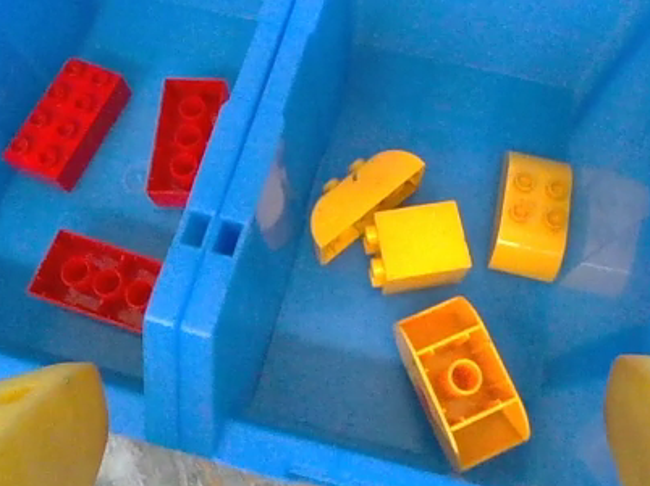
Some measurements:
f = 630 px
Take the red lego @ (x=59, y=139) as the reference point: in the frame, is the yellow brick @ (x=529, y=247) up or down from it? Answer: down
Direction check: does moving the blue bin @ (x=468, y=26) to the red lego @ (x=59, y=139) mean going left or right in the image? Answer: left
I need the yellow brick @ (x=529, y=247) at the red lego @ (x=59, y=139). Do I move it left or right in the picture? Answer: left
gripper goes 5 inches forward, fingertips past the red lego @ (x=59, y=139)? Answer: no
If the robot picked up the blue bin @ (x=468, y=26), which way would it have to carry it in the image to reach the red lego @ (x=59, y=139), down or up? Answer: down
